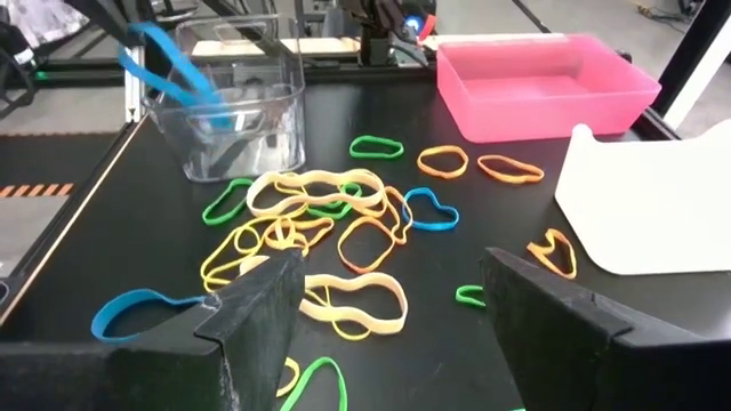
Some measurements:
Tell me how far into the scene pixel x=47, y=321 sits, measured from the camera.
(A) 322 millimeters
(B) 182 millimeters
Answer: (A)
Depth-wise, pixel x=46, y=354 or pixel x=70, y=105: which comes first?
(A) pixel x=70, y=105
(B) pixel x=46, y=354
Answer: (B)
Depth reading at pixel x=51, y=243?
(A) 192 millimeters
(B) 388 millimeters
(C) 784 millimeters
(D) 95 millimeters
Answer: (B)
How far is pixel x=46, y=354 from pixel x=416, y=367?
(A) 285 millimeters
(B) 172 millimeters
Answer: (A)
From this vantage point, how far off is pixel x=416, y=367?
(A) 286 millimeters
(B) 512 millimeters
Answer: (A)
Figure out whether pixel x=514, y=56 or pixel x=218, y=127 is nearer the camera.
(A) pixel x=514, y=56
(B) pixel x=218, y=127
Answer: (B)
